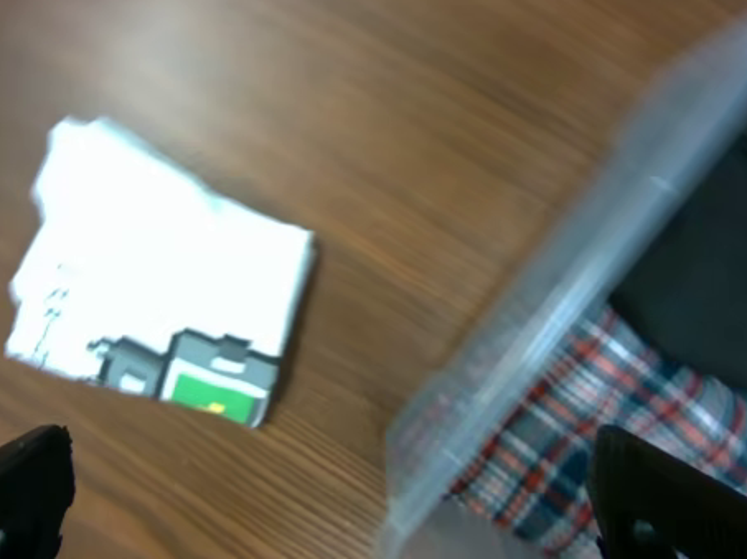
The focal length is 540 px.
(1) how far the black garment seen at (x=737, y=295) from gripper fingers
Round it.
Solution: Distance is 0.29 m.
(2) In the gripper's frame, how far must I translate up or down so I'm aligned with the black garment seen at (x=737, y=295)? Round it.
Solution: You'd move 0.07 m down.
